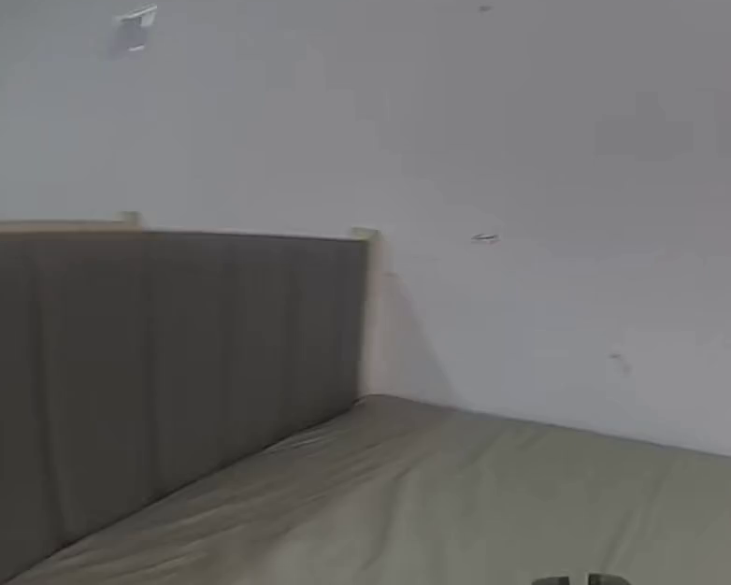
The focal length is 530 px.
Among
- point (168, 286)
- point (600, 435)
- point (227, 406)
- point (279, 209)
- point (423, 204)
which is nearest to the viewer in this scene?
point (168, 286)

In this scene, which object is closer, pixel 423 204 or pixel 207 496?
pixel 207 496

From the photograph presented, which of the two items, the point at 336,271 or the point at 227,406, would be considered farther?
the point at 336,271

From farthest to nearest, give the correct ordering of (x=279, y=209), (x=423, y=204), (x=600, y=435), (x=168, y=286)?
(x=279, y=209) → (x=423, y=204) → (x=600, y=435) → (x=168, y=286)

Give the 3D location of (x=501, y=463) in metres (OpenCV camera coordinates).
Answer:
(0.225, 0.296, 0.863)

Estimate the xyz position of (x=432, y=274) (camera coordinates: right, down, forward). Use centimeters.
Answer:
(15.1, -4.2, 121.8)

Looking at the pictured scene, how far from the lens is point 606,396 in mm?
1038

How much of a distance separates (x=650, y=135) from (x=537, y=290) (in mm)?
418

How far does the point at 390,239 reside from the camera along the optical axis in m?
1.266

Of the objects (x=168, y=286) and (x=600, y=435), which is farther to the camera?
(x=600, y=435)

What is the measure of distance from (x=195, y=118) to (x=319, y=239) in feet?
2.679

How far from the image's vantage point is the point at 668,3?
3.111 feet

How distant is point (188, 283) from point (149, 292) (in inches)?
2.80

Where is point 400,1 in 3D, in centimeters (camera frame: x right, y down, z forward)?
(3.2, -73.0, 124.9)

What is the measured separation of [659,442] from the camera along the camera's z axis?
3.230ft

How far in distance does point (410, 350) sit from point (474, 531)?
0.639 m

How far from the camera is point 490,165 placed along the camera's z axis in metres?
1.148

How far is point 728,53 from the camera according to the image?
89.1 centimetres

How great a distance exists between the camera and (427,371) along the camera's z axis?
123.3cm

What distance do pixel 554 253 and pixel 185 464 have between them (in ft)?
2.687

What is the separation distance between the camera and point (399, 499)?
0.731 m

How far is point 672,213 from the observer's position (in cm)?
96.3

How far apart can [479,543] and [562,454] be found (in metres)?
0.384
